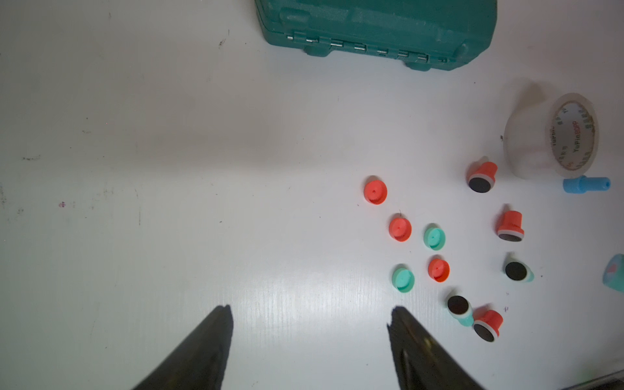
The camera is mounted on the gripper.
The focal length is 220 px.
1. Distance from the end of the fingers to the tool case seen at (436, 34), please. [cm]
25.8 centimetres
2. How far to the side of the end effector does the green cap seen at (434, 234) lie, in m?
0.155 metres right
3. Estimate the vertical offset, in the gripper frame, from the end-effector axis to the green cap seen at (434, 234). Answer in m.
0.079 metres down
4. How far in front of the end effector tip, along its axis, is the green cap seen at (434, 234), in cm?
16.1 centimetres
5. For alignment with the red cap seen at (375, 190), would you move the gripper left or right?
right
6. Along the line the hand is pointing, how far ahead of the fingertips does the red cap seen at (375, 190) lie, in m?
0.165 metres
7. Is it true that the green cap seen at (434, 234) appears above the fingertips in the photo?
yes
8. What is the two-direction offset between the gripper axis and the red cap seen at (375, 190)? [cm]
7.5 centimetres right / 2.2 centimetres down
